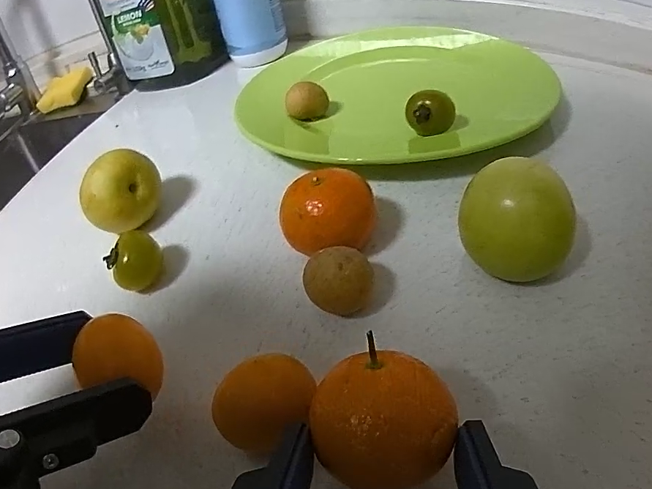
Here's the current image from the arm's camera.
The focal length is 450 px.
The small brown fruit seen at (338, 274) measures 27 mm across.
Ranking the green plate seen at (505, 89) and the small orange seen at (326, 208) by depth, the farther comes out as the green plate.
